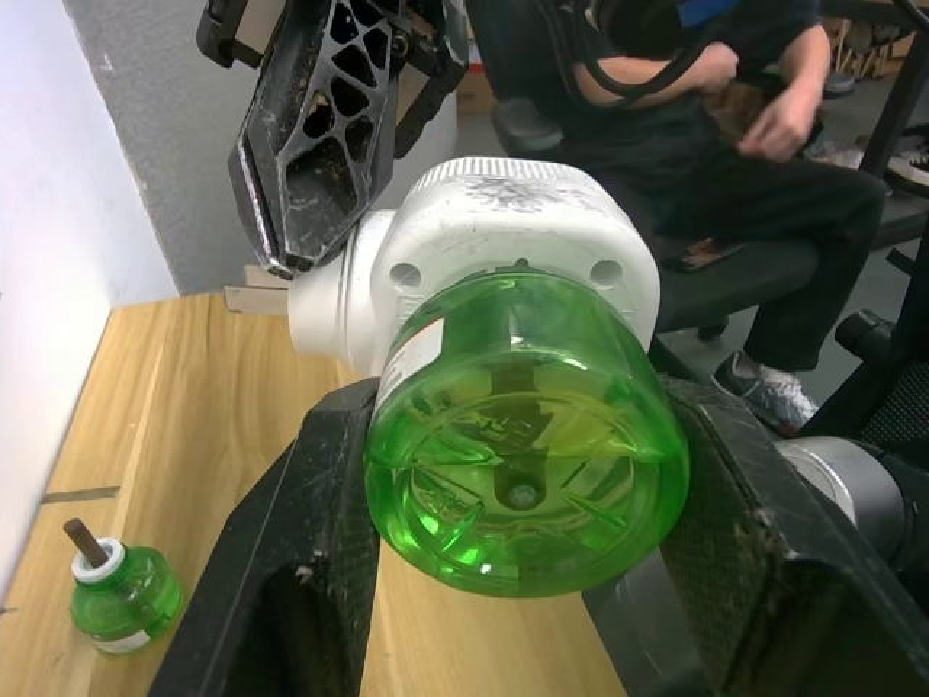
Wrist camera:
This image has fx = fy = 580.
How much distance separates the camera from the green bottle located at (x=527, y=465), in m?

approx. 0.072 m

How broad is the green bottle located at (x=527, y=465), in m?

approx. 0.040 m

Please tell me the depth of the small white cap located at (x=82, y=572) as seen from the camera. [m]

approx. 0.258 m

